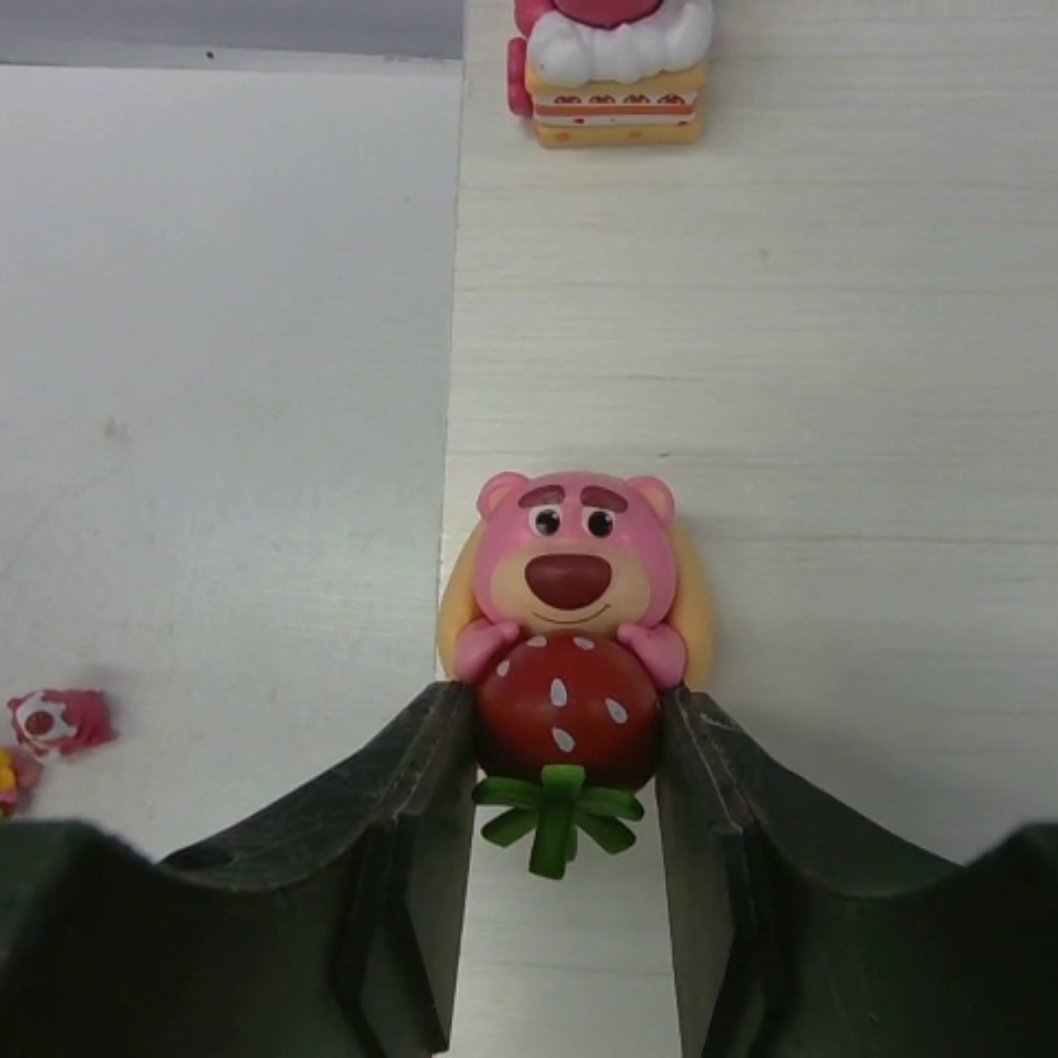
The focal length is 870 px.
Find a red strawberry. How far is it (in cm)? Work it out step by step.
Position in the image: (571, 640)
Edge pixels: (476, 697), (657, 718)
Apparent size = √((657 - 476)² + (718 - 697)²) = 182 px
Actual size ≈ 2.7 cm
Depth = focal length · actual size / apparent size = 870 · 2.7 / 182 = 12.9 cm
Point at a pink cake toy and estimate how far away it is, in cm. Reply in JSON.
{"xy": [613, 67], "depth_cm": 17.0}
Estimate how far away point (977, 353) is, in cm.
18.5
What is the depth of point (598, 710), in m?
0.12
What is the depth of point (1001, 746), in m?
0.17
